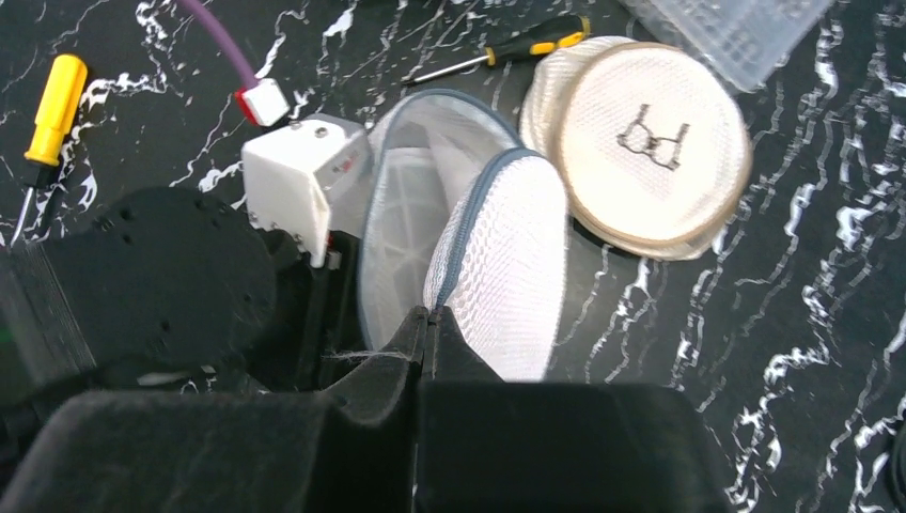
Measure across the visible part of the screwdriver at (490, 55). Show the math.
Actual span ≈ 15.7 cm
Endpoints: (403, 85), (588, 23)
Apparent span = sqrt((588 - 403)^2 + (85 - 23)^2) = 195 px
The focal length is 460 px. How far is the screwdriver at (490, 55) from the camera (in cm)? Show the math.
Distance = focal length * actual span / apparent span = 460 * 15.7 / 195 = 37.0 cm
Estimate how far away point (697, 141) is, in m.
0.377
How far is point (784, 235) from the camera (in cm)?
41.3
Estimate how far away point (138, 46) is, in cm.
35.4
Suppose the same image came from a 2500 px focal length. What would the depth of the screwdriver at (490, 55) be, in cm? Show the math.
Distance = focal length * actual span / apparent span = 2500 * 15.7 / 195 = 201.3 cm
